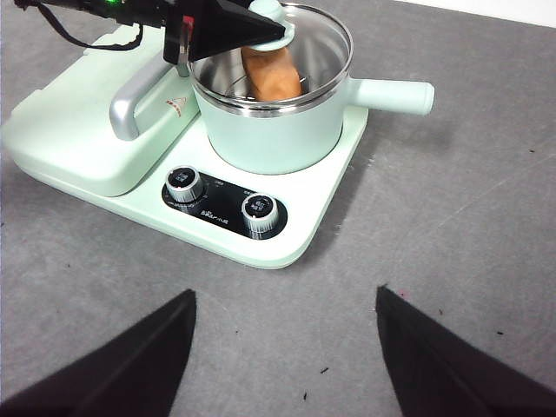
To face the pot located at x=269, y=130 head-on, the hand should translate 1.4 cm to the left and 0.8 cm up.
Pointing the fingers straight at the orange-brown potato located at x=271, y=73 calls for a shift of 1.3 cm to the left and 5.6 cm up.
Seen from the camera, the pot located at x=269, y=130 lies at a depth of 35.5 cm.
The fingertips would draw level with the orange-brown potato located at x=271, y=73 after a forward move of 29.3 cm.
